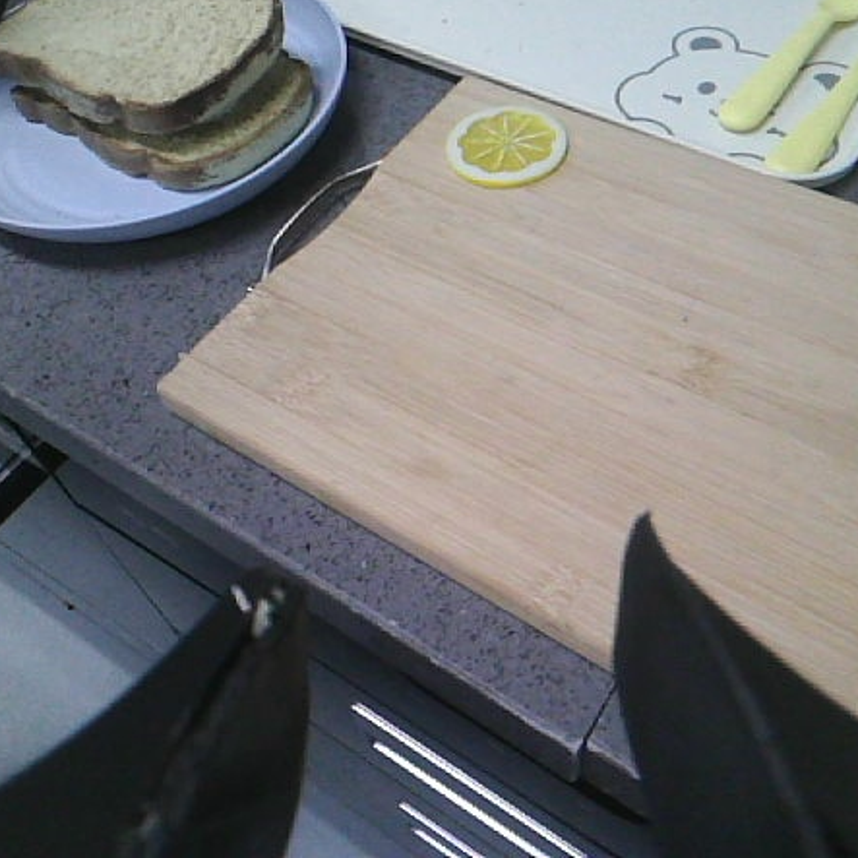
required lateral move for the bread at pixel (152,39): Left.
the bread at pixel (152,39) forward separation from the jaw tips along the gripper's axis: 16.0 in.
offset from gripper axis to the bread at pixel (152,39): 5.8 in left, then 2.3 in up.
